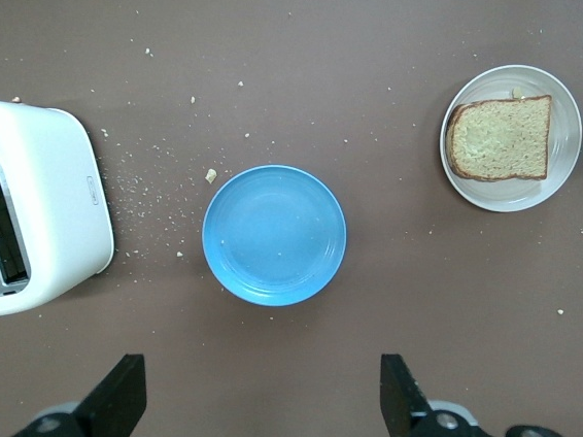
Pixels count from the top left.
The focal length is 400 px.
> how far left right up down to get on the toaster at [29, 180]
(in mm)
left by 252 mm, then up by 73 mm
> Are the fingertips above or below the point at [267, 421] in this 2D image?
above
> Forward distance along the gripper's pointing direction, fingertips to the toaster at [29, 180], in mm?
about 241 mm
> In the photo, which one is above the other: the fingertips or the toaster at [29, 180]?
the toaster at [29, 180]
